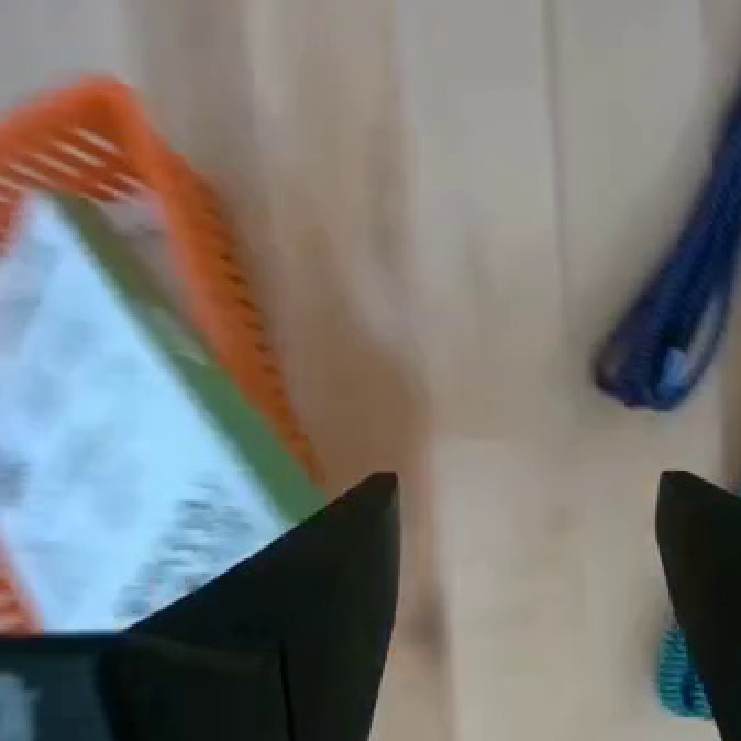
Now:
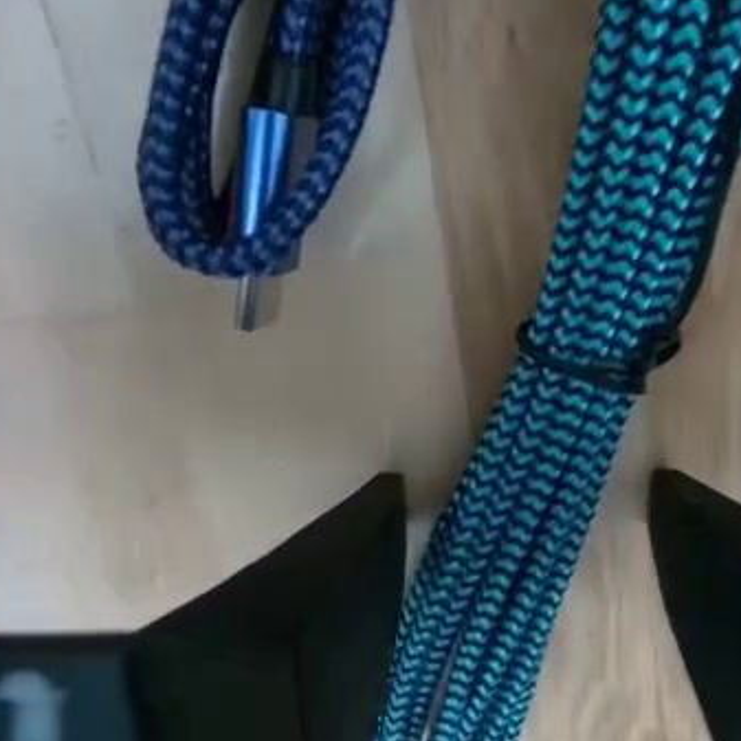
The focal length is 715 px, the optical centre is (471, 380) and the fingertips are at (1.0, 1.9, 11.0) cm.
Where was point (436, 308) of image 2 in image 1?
[717, 443]
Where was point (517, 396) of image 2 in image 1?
out of view
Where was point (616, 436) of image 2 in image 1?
out of view
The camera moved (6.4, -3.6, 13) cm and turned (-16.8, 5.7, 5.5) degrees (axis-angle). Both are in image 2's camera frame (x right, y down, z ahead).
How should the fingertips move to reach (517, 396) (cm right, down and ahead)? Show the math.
Same point in image 1: out of view, so can't triangulate
Depth: about 9.1 cm
Right of the camera = (x - centre x) * depth / focal length = (517 - 471) * 9.1 / 715 = 0.6 cm
Down from the camera = (y - centre y) * depth / focal length = (396 - 380) * 9.1 / 715 = 0.2 cm
From the fingertips = (right, down, depth) - fingertips = (0.6, 0.2, 9.1) - (1.0, 1.9, 11.0) = (-0.4, -1.7, -1.9) cm
Between the fingers? no
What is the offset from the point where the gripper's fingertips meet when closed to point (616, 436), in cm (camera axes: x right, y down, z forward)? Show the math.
Same point in image 1: out of view, so can't triangulate
Depth: about 9.2 cm
Right of the camera = (x - centre x) * depth / focal length = (616 - 471) * 9.2 / 715 = 1.9 cm
Down from the camera = (y - centre y) * depth / focal length = (436 - 380) * 9.2 / 715 = 0.7 cm
From the fingertips = (right, down, depth) - fingertips = (1.9, 0.7, 9.2) - (1.0, 1.9, 11.0) = (0.9, -1.2, -1.8) cm
Between the fingers? maybe
